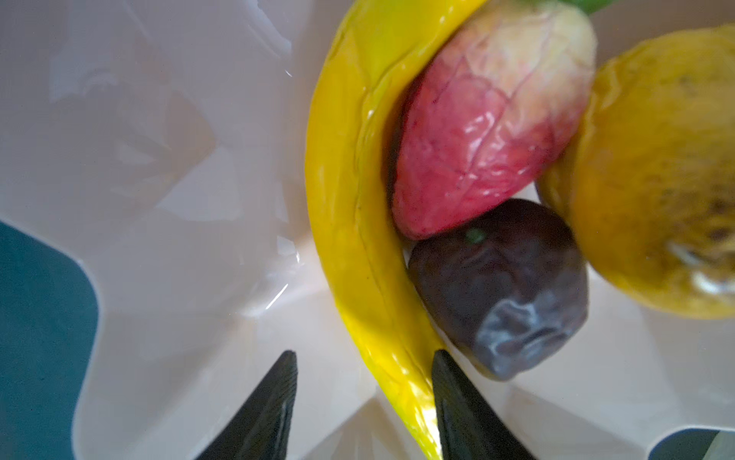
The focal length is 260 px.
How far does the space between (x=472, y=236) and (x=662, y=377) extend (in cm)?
10.7

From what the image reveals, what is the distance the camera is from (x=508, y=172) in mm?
67

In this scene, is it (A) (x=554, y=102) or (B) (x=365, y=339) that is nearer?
(A) (x=554, y=102)

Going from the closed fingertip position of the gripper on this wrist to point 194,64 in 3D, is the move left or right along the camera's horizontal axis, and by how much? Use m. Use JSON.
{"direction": "left", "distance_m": 0.046}

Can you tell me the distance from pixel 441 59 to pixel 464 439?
90mm

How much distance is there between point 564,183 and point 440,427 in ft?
0.260

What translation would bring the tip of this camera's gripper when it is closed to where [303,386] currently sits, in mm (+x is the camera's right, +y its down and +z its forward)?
(-26, 16, 20)

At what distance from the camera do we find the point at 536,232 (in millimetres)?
78

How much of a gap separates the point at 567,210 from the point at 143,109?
12.3 cm

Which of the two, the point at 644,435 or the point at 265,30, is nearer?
the point at 265,30

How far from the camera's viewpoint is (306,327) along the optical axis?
119mm

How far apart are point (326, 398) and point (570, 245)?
11.2 centimetres

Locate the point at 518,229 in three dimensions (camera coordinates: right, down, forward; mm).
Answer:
(47, 1, 79)

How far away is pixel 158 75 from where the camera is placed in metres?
0.069

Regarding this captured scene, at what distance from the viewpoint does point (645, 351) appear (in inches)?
4.33

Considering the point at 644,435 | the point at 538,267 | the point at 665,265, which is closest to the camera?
the point at 665,265

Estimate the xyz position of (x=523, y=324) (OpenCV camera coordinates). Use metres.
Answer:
(0.047, 0.028, 0.075)

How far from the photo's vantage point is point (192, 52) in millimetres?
69

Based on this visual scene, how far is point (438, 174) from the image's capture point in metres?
0.071

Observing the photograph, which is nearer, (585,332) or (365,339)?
(365,339)

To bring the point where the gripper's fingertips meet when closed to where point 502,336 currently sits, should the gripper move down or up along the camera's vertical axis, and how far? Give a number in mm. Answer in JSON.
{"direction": "up", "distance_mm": 20}

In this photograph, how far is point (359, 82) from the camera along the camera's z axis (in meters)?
0.068

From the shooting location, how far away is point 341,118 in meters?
0.072

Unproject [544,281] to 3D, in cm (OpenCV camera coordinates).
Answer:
(5.2, 1.6, 7.4)

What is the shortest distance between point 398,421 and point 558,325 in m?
0.090

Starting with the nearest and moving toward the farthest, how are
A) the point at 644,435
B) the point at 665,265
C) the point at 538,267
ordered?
the point at 665,265, the point at 538,267, the point at 644,435

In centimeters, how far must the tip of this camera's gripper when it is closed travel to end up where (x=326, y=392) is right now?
3.6
